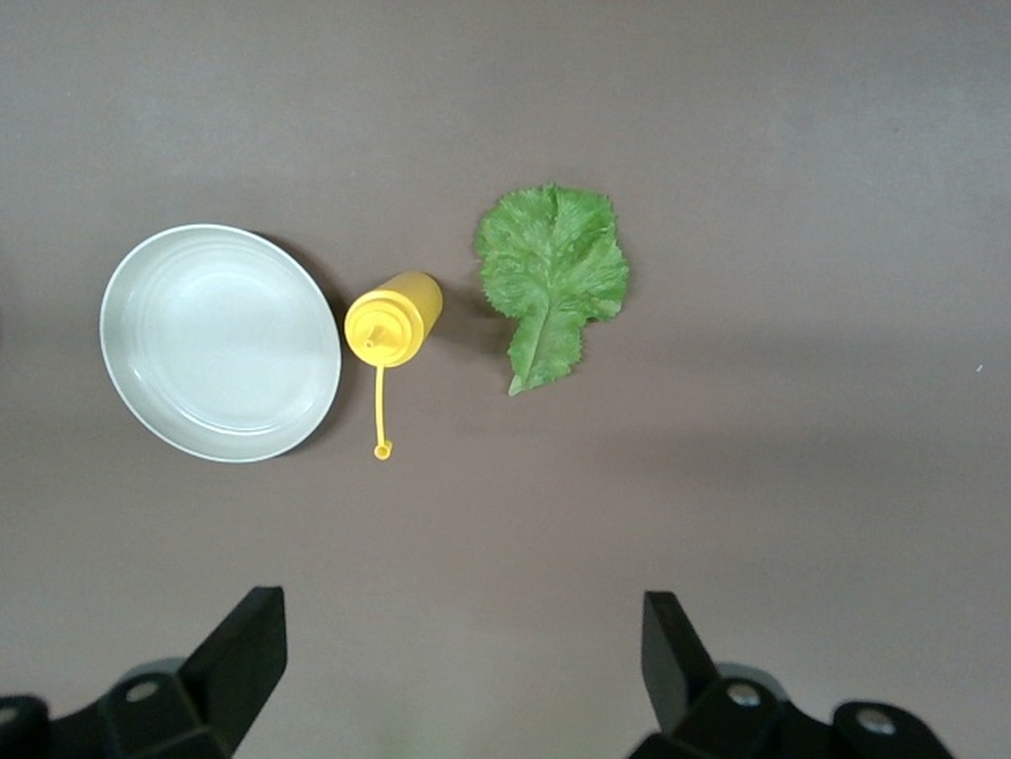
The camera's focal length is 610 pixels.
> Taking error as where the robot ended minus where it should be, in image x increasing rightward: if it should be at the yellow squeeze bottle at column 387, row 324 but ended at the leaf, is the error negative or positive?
positive
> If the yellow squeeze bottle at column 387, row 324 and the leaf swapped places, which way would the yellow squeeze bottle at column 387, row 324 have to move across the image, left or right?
right
